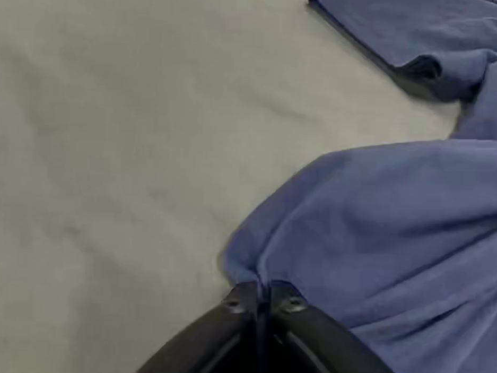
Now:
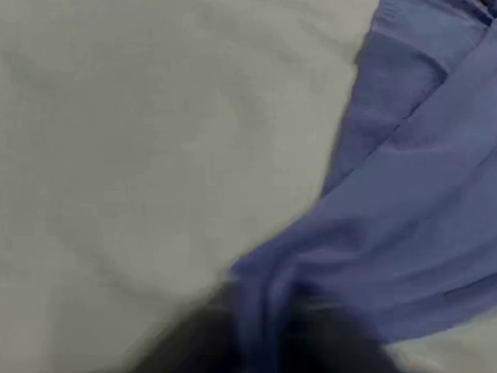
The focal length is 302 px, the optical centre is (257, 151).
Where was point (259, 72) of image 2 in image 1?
[193, 269]
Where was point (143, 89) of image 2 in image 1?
[44, 286]
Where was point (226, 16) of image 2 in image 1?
[160, 134]
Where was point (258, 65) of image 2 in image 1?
[193, 253]
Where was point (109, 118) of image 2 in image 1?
[14, 325]
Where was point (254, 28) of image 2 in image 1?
[198, 162]
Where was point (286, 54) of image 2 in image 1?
[240, 224]
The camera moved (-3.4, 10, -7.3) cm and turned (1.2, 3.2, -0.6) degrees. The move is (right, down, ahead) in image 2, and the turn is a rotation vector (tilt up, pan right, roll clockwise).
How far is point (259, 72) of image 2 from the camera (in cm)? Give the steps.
In image 1: (193, 269)
Lens distortion: too large to triangulate
Depth: about 18.6 cm
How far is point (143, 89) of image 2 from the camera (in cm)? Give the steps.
In image 1: (44, 286)
Lens distortion: too large to triangulate
Depth: about 17.3 cm
